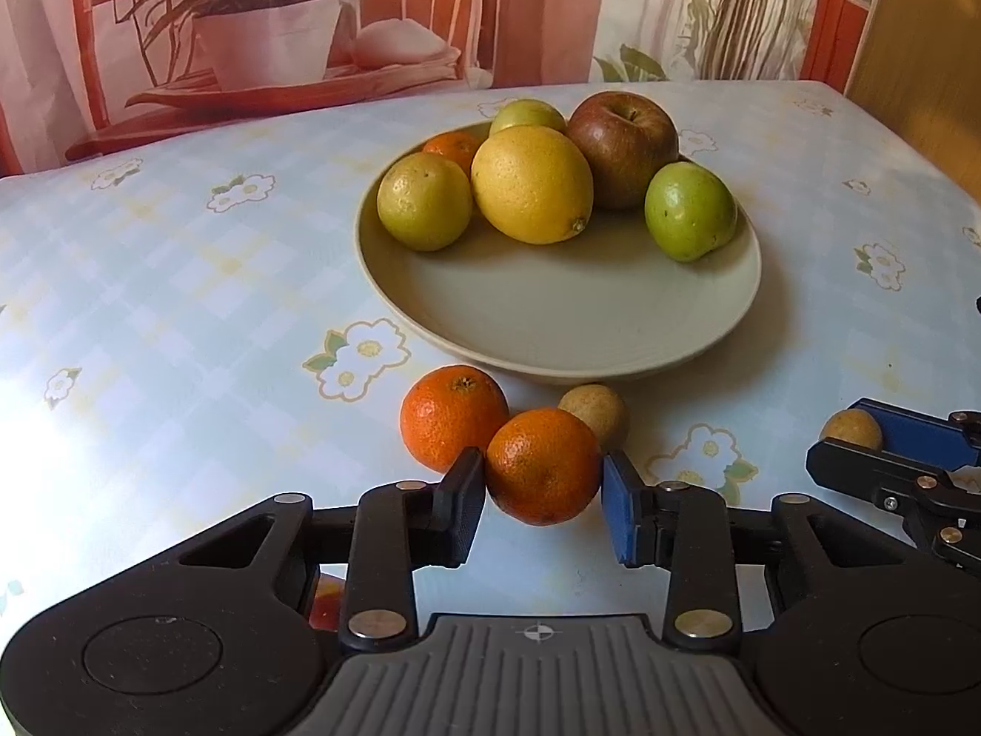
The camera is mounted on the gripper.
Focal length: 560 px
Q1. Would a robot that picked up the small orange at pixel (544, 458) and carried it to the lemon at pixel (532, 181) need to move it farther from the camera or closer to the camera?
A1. farther

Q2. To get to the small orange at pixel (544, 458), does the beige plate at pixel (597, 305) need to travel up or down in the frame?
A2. down

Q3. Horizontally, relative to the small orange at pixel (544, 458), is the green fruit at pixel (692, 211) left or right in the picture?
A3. right

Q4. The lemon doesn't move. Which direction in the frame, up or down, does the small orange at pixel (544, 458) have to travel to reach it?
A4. up

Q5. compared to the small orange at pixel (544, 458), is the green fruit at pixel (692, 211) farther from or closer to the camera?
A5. farther

